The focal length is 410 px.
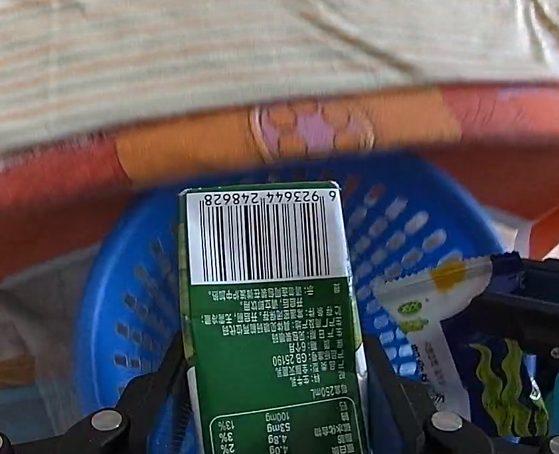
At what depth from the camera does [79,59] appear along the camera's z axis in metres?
0.157

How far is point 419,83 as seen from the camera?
0.191 metres

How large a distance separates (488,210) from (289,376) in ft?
1.218

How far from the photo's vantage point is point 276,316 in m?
0.094

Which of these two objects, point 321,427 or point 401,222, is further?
point 401,222

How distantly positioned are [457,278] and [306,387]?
0.292 feet

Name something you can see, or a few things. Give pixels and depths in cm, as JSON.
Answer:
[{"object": "striped cloth", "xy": [172, 18], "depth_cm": 17.3}]

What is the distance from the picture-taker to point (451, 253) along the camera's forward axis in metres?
0.258

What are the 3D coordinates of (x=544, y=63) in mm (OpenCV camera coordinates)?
(189, -118, 230)

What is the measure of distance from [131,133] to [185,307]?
0.091 metres

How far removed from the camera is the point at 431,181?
23.6cm

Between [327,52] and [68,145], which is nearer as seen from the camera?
[68,145]

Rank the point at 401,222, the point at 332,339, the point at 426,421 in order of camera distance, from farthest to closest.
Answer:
the point at 401,222
the point at 332,339
the point at 426,421

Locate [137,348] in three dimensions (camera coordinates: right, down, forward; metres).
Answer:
(-0.091, 0.078, 0.243)

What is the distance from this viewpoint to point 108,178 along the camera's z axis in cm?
14.8

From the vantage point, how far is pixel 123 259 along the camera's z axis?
195 millimetres

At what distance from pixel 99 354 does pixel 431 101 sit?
0.680 ft

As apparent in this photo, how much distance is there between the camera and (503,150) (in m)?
0.235
